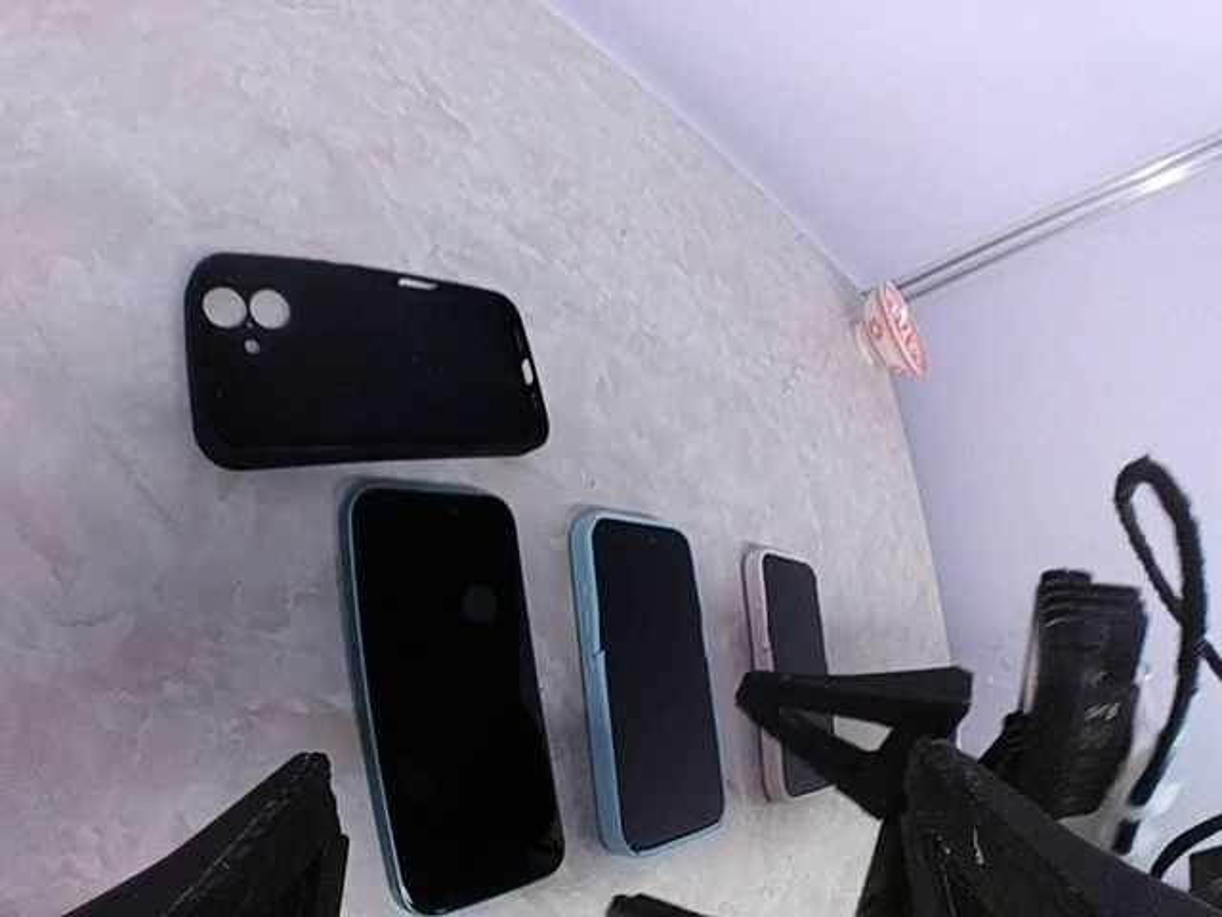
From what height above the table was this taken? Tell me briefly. The camera is at 204 millimetres.
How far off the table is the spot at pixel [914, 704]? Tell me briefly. It's 132 millimetres up.
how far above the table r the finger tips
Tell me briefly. The tips are 131 millimetres up.
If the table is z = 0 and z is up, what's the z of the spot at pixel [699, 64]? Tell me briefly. It's 41 millimetres up.
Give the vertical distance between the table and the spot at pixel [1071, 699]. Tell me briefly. Its height is 190 millimetres.
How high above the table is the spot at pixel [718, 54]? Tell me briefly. Its height is 61 millimetres.
